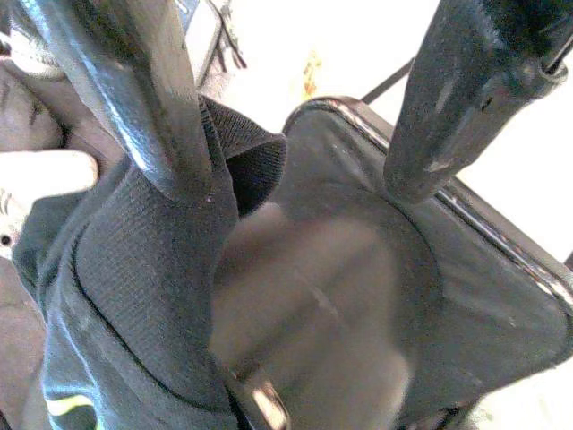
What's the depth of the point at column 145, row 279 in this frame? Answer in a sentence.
Looking through the camera, the point at column 145, row 279 is about 9.6 cm away.

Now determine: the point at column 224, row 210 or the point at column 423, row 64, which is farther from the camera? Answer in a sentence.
Of the point at column 224, row 210 and the point at column 423, row 64, the one farther from the camera is the point at column 224, row 210.

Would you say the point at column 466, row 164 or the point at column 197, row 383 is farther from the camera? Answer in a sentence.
Between the point at column 466, row 164 and the point at column 197, row 383, the more distant from the lens is the point at column 197, row 383.

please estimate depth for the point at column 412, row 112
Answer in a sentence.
The camera sees the point at column 412, row 112 at a depth of 7.8 cm.

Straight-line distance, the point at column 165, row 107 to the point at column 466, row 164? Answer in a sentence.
Going straight from the point at column 165, row 107 to the point at column 466, row 164 covers 6.2 cm.

